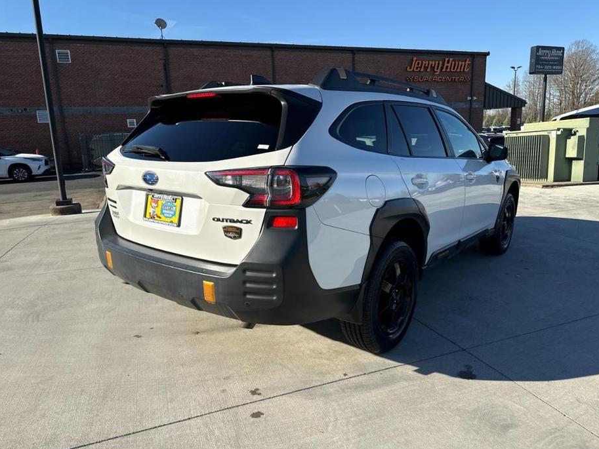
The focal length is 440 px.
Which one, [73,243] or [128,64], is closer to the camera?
[73,243]

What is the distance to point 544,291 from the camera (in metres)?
4.32

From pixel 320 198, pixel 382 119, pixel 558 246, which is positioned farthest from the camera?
pixel 558 246

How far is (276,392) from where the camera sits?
8.85ft

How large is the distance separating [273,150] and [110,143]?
2273 centimetres

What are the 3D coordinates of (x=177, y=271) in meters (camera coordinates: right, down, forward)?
(-0.73, 0.28, 2.61)

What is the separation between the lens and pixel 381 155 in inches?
119

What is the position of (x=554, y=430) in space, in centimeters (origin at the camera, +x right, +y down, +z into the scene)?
(137, 111, 235)

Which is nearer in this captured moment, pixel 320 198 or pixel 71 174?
pixel 320 198

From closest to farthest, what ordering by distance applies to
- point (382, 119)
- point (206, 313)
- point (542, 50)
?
point (382, 119)
point (206, 313)
point (542, 50)

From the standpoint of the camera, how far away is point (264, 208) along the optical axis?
233 cm

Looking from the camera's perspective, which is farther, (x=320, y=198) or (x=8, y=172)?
(x=8, y=172)

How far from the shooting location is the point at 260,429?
7.77ft

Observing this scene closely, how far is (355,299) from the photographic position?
2743mm

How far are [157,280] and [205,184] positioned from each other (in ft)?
2.36

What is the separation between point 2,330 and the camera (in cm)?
358

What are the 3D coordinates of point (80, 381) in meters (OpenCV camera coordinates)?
(-1.42, 1.02, 2.83)

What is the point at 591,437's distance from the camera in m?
2.29

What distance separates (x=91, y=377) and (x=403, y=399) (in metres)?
2.01

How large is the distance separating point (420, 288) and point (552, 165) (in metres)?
10.1

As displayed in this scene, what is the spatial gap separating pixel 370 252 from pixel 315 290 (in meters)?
0.51

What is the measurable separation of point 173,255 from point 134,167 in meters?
0.69

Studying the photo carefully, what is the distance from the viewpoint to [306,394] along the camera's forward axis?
268 centimetres
